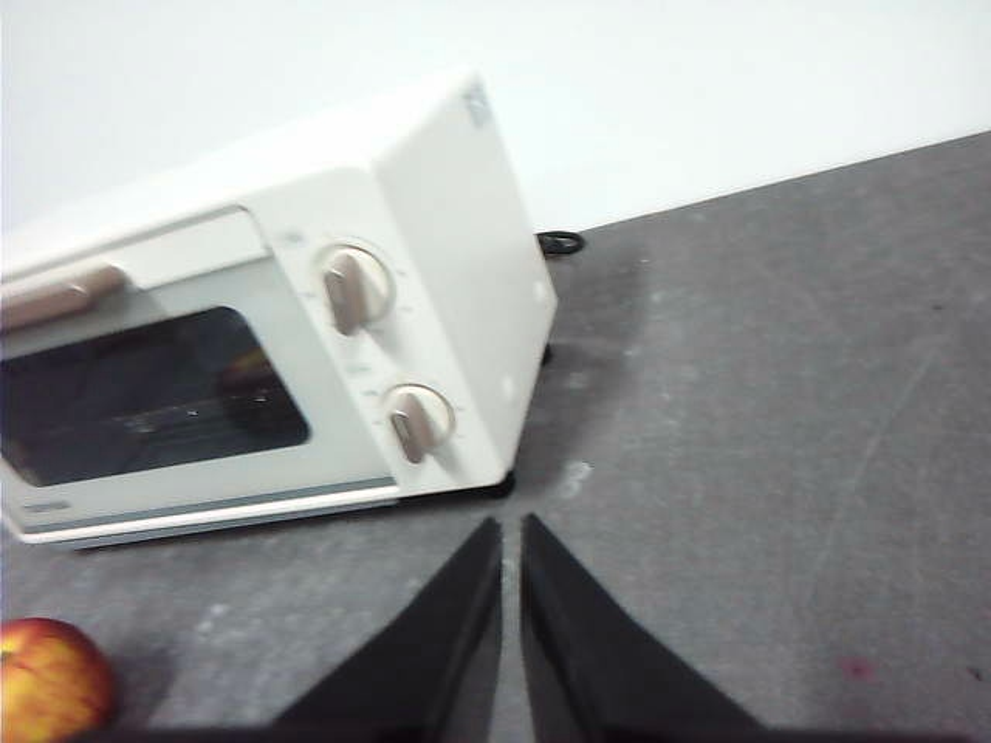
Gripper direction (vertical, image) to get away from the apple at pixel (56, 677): up.
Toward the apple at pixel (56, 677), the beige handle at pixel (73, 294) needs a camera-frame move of 1.0 cm to the left, 17.3 cm down and 0.2 cm forward.
